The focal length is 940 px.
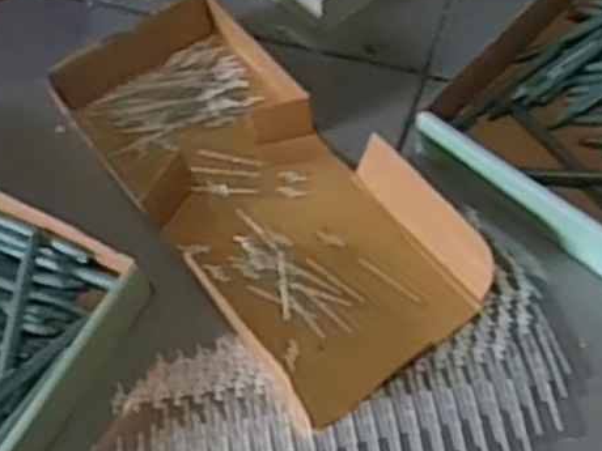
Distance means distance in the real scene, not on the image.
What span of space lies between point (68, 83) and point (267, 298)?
0.810 ft

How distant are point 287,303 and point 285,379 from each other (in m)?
0.059

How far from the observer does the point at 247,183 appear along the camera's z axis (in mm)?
759

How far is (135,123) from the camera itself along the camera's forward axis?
79.9 cm

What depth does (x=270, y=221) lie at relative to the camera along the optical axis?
0.725 metres

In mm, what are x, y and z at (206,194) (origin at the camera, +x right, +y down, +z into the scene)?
(-73, -24, 731)

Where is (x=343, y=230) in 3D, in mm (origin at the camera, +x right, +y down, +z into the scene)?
(33, 4, 720)

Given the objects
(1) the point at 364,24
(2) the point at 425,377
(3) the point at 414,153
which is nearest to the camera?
(2) the point at 425,377

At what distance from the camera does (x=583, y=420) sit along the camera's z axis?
0.634 metres

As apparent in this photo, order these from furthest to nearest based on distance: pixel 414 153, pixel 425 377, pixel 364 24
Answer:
pixel 364 24, pixel 414 153, pixel 425 377

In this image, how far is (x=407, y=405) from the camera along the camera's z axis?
649 mm

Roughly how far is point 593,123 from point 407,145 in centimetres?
15.3

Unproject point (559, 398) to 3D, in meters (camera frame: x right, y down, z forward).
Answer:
(0.178, 0.119, 0.644)

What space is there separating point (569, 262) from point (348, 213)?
170mm

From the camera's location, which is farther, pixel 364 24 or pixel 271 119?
pixel 364 24

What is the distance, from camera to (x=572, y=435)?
2.069ft

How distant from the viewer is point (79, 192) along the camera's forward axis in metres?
0.771

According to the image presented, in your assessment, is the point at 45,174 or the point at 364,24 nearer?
the point at 45,174

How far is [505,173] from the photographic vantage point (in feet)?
2.254

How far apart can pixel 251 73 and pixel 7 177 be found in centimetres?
21.9

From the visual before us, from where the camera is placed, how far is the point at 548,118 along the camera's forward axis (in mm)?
763

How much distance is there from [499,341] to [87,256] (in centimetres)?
30.5

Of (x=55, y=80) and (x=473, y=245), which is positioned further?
(x=55, y=80)
